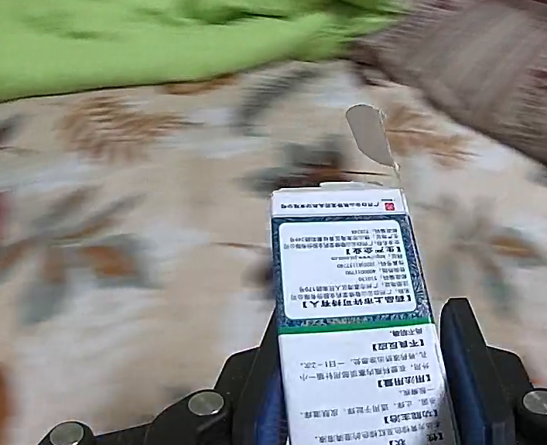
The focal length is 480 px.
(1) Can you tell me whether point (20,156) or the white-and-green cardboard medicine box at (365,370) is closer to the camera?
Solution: the white-and-green cardboard medicine box at (365,370)
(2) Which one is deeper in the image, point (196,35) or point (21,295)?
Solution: Point (196,35) sits farther back.
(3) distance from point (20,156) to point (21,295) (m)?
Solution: Around 0.175 metres.
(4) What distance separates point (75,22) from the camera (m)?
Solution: Looks like 0.547 metres.
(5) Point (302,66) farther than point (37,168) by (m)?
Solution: 0.283 metres more distance.
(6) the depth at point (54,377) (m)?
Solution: Close to 0.257 metres.
